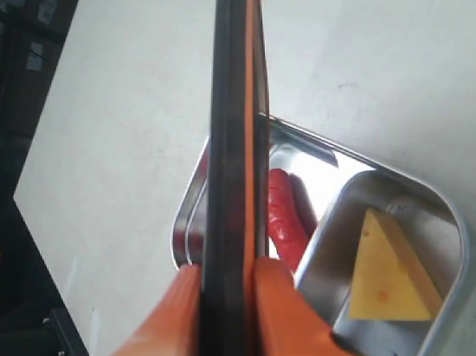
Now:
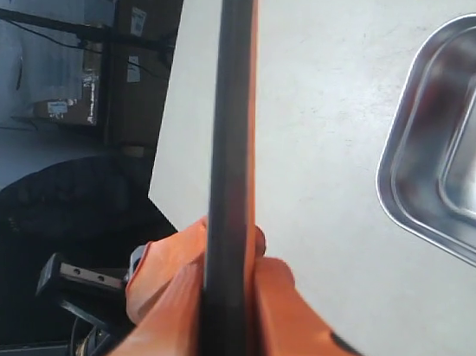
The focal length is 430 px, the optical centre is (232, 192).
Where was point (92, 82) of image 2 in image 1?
out of view
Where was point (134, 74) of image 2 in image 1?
[35, 62]
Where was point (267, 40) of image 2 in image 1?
[136, 72]
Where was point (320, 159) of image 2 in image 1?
[157, 196]
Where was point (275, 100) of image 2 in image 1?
[133, 131]
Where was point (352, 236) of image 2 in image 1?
[168, 272]
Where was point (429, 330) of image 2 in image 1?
out of view
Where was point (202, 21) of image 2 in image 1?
[88, 35]
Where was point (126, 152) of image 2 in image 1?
[15, 141]
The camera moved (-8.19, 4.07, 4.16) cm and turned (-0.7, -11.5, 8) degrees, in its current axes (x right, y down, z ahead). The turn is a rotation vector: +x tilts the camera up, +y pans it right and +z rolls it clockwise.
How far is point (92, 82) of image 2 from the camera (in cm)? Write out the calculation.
In image 1: out of view, so can't triangulate
Depth ~ 170.6 cm
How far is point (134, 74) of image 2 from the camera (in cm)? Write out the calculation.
In image 1: (35, 62)
Lens distortion: small
With the camera's turn undone = (35, 62) rotated by (0.7, 11.5, -8) degrees = (116, 87)
Shift in x = 116 - 134 = -18 px
Pixels from centre = 116 - 232 = -116 px
Depth = (focal length * move right - pixels from centre * move ahead) / shift = (430 * (-8.19) - (-116) * 4.16) / (-18) = (-3521.7 - (-482.56)) / (-18) = -3039.14 / (-18) = 168.8 cm
